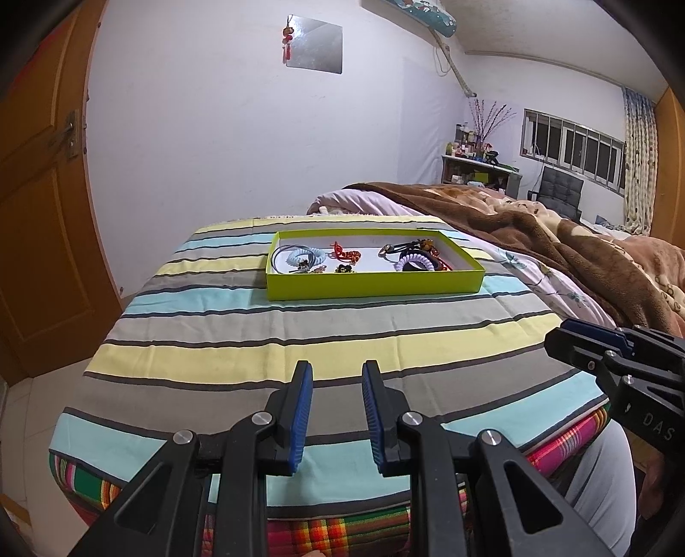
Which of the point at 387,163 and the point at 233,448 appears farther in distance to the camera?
the point at 387,163

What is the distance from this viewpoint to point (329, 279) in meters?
0.287

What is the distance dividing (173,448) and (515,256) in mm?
731

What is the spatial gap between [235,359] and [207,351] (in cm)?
3.3

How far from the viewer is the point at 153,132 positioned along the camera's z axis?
0.814 metres

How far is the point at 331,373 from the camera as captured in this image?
211 mm

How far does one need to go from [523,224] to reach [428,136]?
1800 millimetres

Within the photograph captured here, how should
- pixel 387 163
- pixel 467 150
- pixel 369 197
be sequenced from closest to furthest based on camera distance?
pixel 369 197, pixel 387 163, pixel 467 150

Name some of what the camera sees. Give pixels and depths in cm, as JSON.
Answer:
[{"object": "striped cloth", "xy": [299, 338], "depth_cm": 24.7}]

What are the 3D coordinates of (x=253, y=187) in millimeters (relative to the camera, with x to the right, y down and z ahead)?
(-473, -615, 1301)

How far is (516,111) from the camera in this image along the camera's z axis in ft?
5.531

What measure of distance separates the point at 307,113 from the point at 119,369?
156.8 cm

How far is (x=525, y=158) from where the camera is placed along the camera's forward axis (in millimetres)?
1863

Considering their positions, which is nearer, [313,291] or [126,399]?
[126,399]

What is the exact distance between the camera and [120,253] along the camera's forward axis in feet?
3.235

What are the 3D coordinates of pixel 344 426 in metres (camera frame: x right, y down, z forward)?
(0.003, 0.088, 0.168)

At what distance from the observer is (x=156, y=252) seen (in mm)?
1116

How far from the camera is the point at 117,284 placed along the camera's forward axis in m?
1.025
